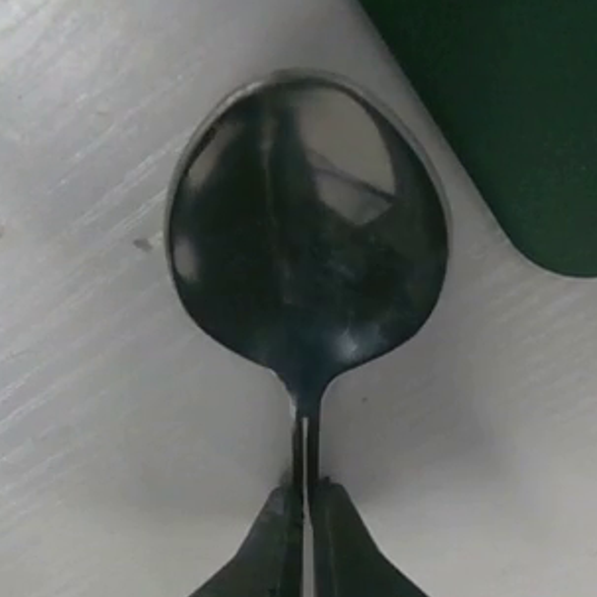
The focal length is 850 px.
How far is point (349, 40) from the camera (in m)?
0.10
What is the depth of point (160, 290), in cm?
11.9
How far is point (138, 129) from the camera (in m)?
0.10
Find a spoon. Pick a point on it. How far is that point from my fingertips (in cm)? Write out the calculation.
Where the fingertips would meet: pixel (309, 499), depth ≈ 14.9 cm
Spoon: pixel (306, 223), depth ≈ 10.7 cm
Ahead = object depth - fingertip depth = 10.7 - 14.9 = -4.2 cm
Right of the fingertips ≈ 0.0 cm
Down from the fingertips ≈ -4.0 cm
Straight-line distance = √(ahead² + right² + down²) = √((-4.2)² + 0.0² + (-4.0)²) = 5.8 cm
